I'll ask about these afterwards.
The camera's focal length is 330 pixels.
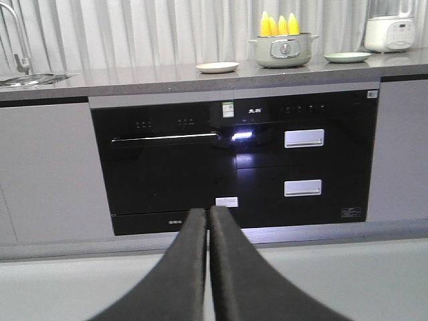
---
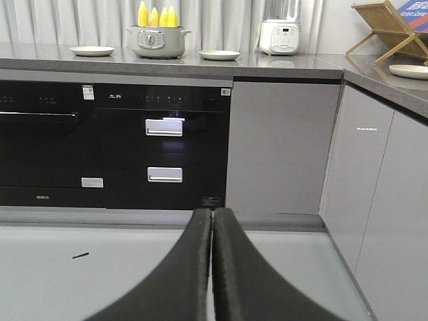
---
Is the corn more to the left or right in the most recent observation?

Left

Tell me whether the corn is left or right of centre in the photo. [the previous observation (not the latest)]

Right

